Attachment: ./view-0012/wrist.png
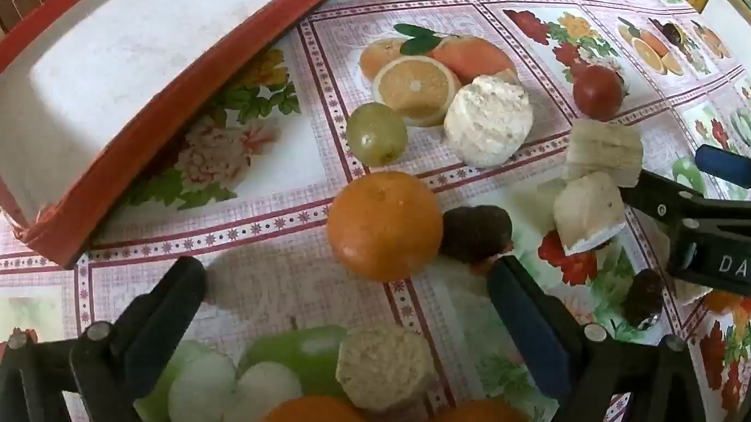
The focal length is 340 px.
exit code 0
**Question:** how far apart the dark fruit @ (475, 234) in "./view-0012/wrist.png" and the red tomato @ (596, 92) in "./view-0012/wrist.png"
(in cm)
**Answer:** 10.9 cm.

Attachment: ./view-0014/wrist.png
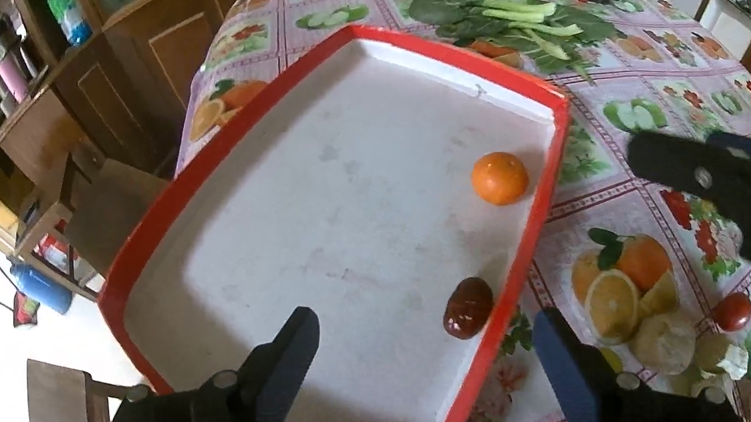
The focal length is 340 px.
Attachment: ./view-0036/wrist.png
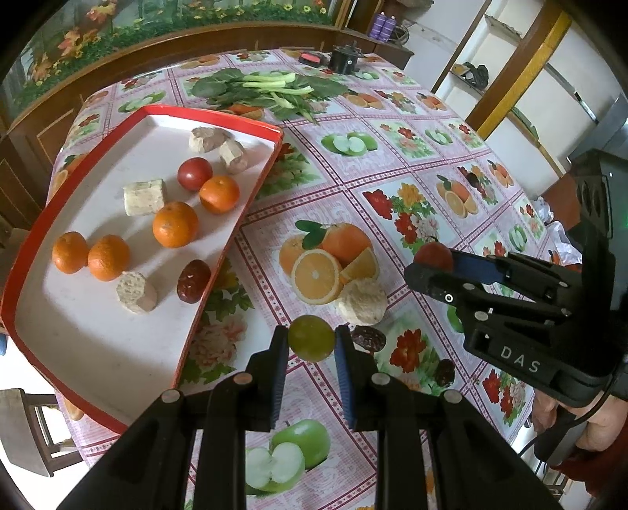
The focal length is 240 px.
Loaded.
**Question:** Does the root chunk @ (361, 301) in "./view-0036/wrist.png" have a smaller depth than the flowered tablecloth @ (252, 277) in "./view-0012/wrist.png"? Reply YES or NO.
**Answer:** NO.

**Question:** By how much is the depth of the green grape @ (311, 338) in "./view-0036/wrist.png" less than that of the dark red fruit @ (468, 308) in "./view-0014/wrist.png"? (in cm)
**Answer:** 4.4 cm.

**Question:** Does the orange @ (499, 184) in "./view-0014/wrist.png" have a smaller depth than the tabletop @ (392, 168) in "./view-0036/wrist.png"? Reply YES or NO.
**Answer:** YES.

